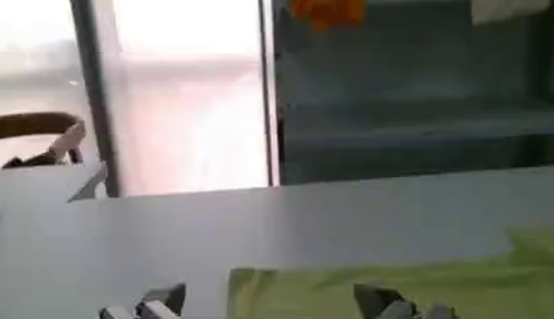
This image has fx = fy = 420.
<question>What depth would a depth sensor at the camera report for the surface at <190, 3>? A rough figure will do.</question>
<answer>Measured from the camera, the surface at <190, 3> is 1.6 meters away.</answer>
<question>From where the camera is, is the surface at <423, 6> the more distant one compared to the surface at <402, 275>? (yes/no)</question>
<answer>yes</answer>
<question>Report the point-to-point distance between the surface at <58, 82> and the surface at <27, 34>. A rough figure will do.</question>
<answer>A string stretched from the surface at <58, 82> to the surface at <27, 34> would measure 0.2 meters.</answer>
